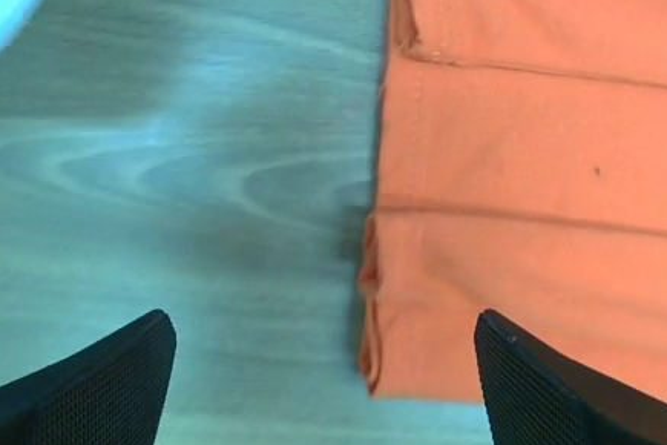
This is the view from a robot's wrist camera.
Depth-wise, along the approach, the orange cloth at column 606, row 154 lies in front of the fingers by 9.6 cm.
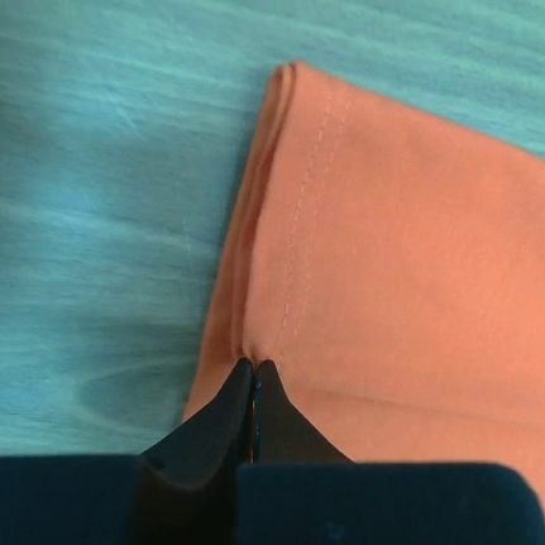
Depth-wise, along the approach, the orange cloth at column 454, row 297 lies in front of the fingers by 3.5 cm.
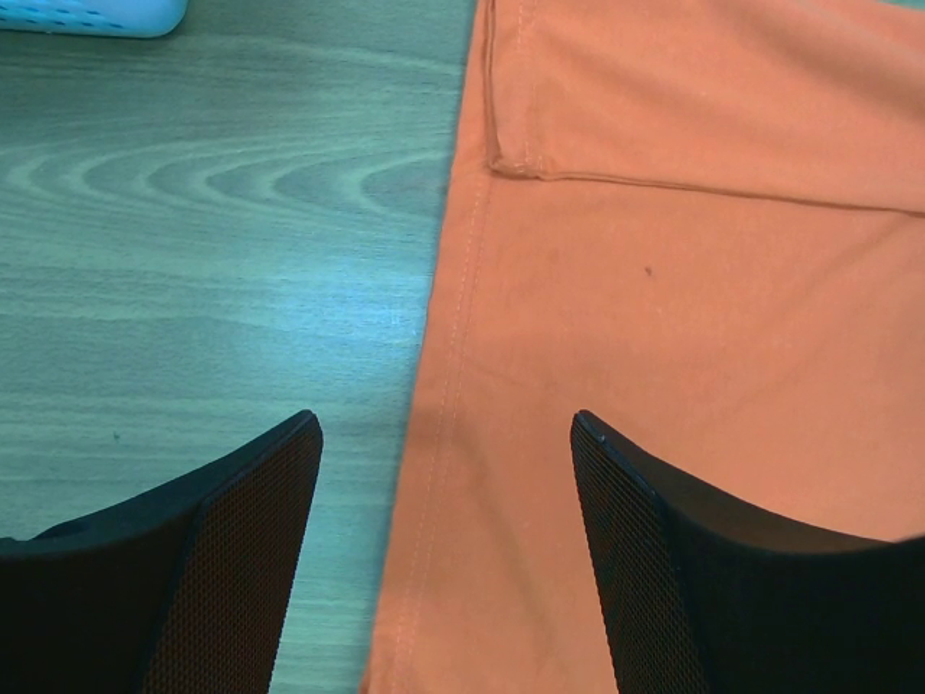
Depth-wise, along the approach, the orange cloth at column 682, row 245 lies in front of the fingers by 10.5 cm.
